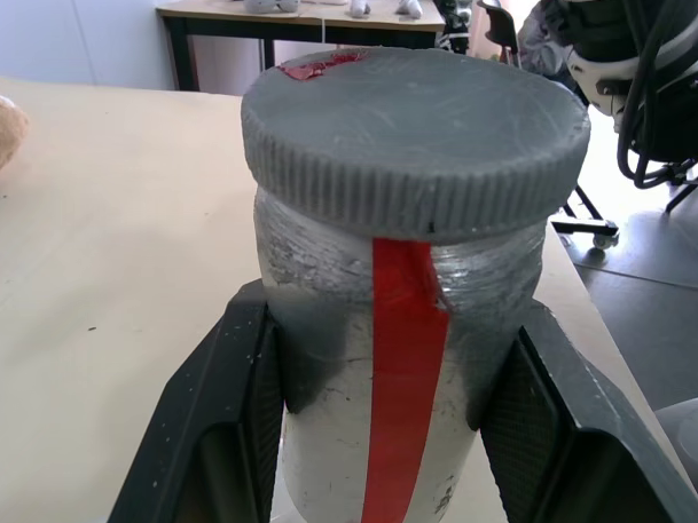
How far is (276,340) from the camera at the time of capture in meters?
0.07

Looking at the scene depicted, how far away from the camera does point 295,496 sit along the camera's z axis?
0.10m

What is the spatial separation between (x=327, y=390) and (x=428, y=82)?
51mm

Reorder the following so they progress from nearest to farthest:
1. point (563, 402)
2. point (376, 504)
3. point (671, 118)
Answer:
point (563, 402), point (376, 504), point (671, 118)

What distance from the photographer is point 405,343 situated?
61mm

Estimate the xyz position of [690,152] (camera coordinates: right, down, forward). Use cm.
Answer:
(20.8, -6.6, 27.4)

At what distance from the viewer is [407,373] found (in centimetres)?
6.4

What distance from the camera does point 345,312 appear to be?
6.0 centimetres

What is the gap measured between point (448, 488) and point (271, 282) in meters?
0.06

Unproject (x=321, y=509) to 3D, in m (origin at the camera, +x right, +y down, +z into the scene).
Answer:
(-0.005, 0.049, 0.089)

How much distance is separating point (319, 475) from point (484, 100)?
7.1 cm

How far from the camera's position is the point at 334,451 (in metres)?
0.08

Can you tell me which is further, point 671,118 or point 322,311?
point 671,118

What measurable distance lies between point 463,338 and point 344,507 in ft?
0.15

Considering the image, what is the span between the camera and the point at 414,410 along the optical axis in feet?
0.22

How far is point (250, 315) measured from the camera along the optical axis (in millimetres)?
72

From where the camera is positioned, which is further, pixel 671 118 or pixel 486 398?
pixel 671 118

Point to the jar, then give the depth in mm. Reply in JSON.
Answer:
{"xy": [379, 374], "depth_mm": 64}
